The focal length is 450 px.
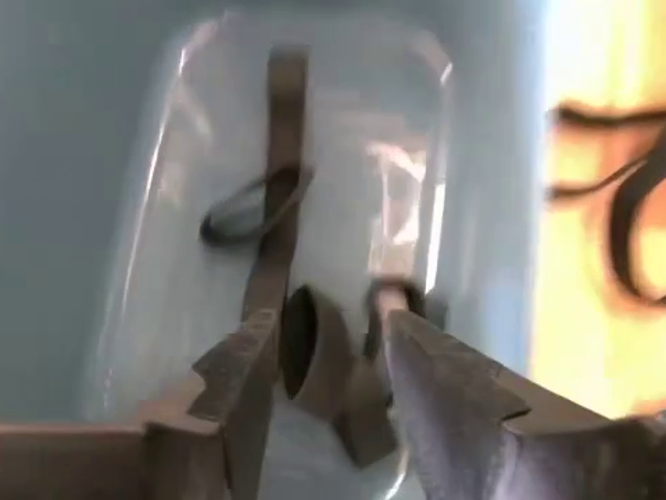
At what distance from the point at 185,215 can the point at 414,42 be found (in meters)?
0.14

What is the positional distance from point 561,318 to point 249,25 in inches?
7.93

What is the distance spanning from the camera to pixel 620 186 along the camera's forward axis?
7.92 inches

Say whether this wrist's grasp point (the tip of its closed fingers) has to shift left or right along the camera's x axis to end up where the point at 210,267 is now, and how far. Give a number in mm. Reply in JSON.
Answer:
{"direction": "left", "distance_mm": 58}

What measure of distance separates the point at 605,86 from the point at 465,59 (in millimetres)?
66

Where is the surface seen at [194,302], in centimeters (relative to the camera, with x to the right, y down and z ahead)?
(-6.3, 2.4, 20.1)

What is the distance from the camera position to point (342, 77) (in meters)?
0.22

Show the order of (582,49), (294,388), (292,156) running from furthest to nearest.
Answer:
(582,49) > (292,156) > (294,388)

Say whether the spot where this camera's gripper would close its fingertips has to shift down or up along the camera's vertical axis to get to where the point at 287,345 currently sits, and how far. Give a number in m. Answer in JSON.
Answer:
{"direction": "down", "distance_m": 0.019}

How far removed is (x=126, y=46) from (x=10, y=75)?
65mm

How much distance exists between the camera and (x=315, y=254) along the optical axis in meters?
0.21

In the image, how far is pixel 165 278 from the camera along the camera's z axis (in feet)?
0.67

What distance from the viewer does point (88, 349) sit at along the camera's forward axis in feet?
0.62

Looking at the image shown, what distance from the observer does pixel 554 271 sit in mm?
207

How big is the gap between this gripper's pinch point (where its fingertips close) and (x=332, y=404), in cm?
8.2

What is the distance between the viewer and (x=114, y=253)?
0.20m

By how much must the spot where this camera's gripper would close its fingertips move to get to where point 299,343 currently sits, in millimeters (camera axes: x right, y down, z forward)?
(-15, 19, 76)

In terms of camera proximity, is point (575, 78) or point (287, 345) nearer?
point (287, 345)

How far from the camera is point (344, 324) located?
194 millimetres

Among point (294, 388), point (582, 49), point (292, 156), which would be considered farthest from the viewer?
point (582, 49)

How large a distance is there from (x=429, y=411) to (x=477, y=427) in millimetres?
16

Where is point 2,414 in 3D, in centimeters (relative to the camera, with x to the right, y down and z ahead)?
(-11.7, 5.8, 14.8)

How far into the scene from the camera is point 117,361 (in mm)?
195

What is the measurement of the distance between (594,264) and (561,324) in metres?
0.03

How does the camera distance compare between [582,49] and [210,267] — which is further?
[582,49]

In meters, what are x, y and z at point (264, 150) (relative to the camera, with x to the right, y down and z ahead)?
(-0.033, -0.047, 0.212)
